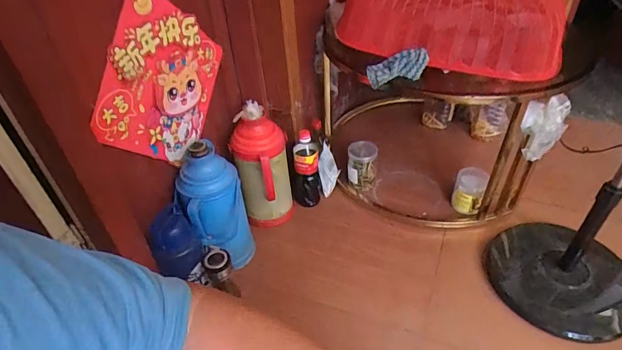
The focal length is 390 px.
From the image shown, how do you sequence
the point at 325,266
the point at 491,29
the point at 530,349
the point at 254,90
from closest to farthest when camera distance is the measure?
1. the point at 530,349
2. the point at 491,29
3. the point at 325,266
4. the point at 254,90

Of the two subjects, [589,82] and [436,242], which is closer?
[436,242]

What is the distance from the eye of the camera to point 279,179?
108.3cm

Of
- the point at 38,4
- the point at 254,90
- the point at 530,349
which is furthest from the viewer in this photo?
the point at 254,90

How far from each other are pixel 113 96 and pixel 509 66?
2.896ft

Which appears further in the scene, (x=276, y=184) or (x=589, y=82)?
(x=589, y=82)

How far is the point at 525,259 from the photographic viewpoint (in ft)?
3.440

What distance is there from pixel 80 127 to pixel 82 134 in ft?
0.041

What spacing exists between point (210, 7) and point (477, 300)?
946mm

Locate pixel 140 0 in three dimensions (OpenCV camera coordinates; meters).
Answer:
(-0.303, -0.310, 0.722)

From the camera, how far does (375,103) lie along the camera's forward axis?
5.564ft

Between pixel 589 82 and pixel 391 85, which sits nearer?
pixel 391 85

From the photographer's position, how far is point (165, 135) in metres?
0.899

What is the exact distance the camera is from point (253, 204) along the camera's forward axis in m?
1.158

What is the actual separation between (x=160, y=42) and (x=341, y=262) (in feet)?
2.357

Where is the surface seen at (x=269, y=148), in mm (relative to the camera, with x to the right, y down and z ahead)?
(-109, -69, 1047)

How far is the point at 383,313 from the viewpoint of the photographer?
38.56 inches

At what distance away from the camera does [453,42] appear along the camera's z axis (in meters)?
0.954

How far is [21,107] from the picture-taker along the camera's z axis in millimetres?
585

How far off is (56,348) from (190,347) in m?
0.089

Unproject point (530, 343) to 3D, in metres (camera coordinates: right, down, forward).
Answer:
(0.517, 0.397, 0.888)

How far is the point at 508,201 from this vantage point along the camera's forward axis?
1160mm

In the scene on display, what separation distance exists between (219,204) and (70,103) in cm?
37.9
